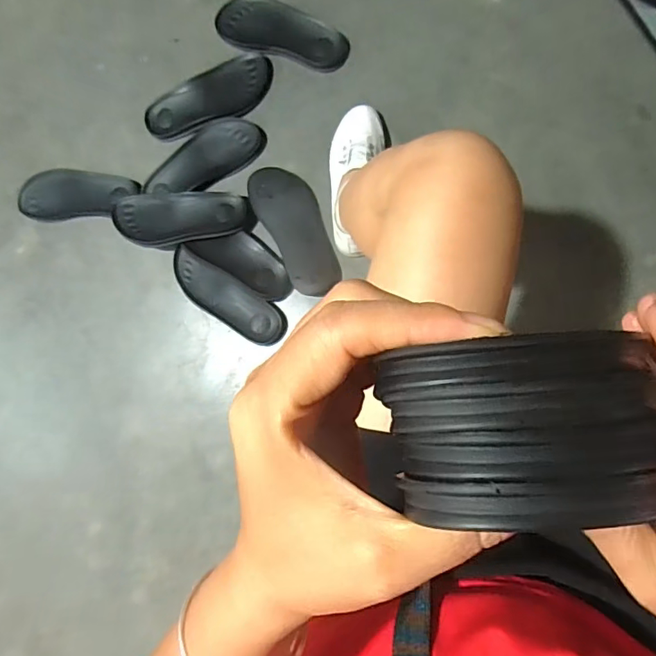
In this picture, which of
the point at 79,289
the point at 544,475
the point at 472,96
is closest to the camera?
the point at 544,475

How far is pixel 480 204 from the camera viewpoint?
37.2cm

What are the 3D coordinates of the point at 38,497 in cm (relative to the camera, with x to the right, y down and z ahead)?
(-51.0, 29.8, 89.4)

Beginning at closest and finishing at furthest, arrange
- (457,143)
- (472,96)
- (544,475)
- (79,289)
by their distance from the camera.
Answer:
(544,475) < (457,143) < (472,96) < (79,289)

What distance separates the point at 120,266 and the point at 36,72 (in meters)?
0.395

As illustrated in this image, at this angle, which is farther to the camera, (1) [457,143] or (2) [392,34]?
(2) [392,34]

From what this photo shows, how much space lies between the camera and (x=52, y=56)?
924 millimetres

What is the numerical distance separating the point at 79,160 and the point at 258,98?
0.340 metres

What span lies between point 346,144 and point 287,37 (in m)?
0.236

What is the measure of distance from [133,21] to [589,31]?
781mm

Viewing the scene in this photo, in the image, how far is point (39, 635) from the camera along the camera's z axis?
2.843ft

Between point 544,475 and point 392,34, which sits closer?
point 544,475

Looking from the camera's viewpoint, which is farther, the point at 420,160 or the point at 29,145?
the point at 29,145

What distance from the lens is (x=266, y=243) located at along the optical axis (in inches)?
33.07

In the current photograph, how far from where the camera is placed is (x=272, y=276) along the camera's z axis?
83.5 centimetres

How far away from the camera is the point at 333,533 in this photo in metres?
0.150

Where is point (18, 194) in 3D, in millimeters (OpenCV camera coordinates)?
(-555, -241, 912)

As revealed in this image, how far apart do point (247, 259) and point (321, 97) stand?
303 millimetres

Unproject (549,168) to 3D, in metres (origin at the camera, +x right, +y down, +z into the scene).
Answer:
(0.351, -0.253, 0.785)

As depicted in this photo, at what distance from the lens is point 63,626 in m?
0.871

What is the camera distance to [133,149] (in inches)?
35.11

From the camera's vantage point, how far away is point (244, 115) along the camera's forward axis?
0.863 m

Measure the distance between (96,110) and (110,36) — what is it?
0.458ft
